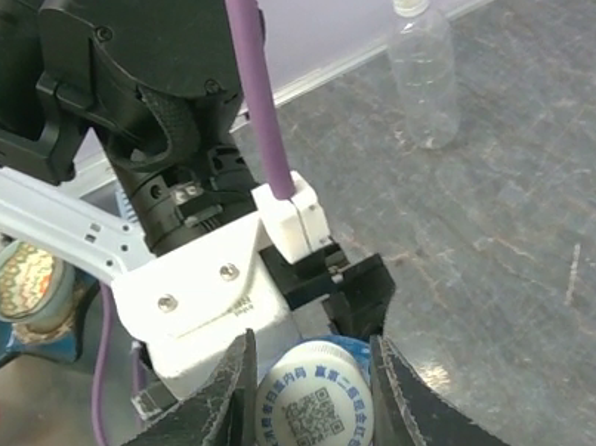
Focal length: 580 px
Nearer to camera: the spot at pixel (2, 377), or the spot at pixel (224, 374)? The closer one is the spot at pixel (224, 374).
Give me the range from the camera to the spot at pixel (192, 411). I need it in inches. Looks like 3.7in.
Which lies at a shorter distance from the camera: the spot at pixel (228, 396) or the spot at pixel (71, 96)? The spot at pixel (228, 396) is closer.
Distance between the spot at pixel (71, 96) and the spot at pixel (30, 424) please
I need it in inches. Roughly 22.8in in a straight line.
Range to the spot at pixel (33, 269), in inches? That's 27.8in.
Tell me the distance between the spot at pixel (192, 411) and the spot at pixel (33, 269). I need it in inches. 26.9in
